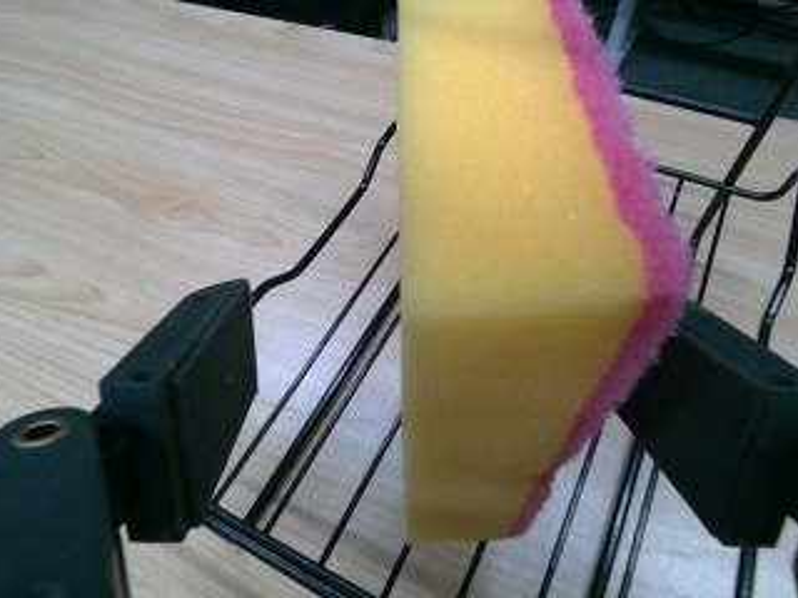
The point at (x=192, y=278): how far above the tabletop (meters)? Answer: Around 0.000m
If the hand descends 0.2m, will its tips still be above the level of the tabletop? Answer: No
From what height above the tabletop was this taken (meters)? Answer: Around 0.188m
